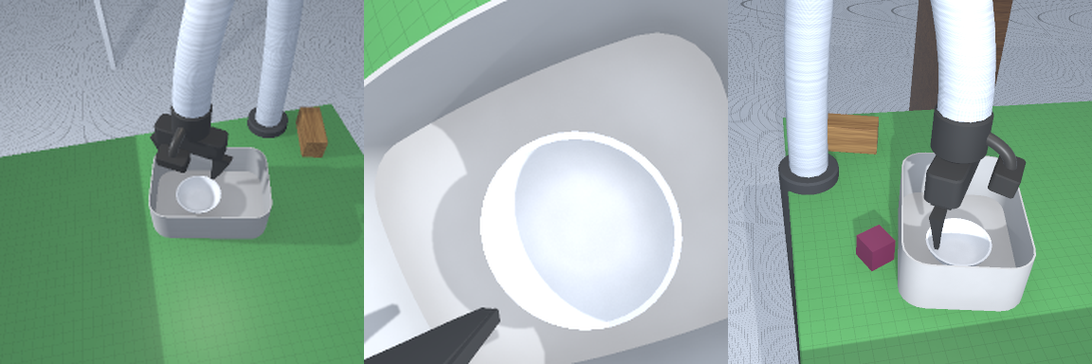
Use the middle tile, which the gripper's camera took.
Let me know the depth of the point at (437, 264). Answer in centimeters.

18.5

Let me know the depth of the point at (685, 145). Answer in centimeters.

14.1

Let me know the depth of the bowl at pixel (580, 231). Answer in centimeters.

15.5

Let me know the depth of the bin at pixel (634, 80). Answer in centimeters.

14.4

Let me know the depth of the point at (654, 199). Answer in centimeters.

13.1

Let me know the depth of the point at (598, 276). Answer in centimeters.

15.3

